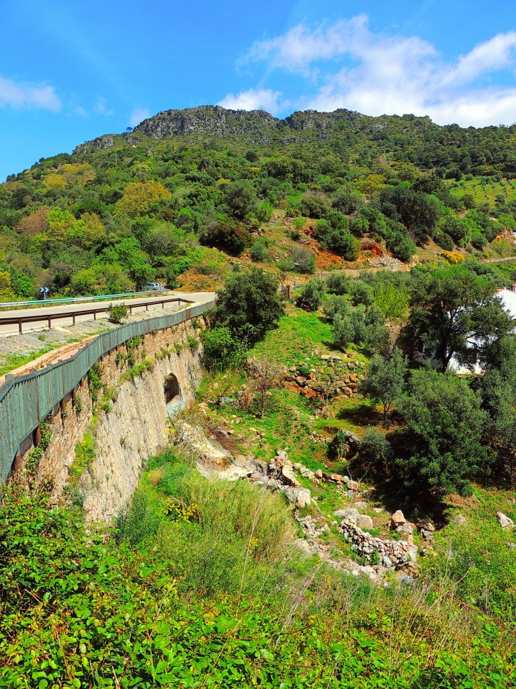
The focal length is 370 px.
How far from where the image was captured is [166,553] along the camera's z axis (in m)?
6.32

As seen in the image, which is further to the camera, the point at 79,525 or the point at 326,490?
the point at 326,490

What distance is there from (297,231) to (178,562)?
41182 mm

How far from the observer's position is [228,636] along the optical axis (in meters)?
3.50

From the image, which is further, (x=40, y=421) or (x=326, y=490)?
(x=326, y=490)

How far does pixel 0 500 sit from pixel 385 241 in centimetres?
4844

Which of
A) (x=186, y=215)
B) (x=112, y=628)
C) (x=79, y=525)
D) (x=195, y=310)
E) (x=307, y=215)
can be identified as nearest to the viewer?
(x=112, y=628)

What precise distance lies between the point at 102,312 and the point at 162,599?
46.9ft

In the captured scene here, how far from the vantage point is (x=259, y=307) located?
23703 millimetres

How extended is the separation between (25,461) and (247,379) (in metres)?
15.9

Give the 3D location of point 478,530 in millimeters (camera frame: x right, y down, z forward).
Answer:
(6672, 5633, 11219)

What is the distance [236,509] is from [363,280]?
28.4 meters

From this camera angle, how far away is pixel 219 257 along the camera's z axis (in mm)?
34594

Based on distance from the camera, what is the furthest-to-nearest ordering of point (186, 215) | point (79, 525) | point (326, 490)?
point (186, 215) > point (326, 490) > point (79, 525)

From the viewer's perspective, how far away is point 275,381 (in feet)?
66.9

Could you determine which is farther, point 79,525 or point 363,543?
point 363,543

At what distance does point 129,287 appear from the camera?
93.1 ft

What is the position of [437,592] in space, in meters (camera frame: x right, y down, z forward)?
(2.95, 4.07, 6.08)

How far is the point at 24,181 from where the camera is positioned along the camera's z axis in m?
74.2

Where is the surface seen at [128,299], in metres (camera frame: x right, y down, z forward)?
(-8.14, -2.85, 23.28)

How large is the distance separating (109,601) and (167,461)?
10.3 meters

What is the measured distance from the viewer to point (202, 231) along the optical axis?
36.0 m

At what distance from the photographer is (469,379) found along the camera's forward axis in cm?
1934
